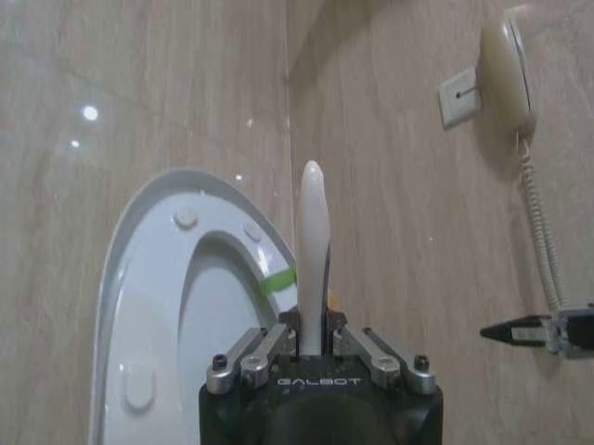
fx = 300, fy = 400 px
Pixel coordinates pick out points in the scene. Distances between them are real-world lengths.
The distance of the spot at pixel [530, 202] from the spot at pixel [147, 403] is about 749 millimetres.
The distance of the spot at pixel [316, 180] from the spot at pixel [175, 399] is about 286 millimetres.
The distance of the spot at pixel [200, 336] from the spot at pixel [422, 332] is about 580 millimetres.
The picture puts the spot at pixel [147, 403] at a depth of 341 millimetres.
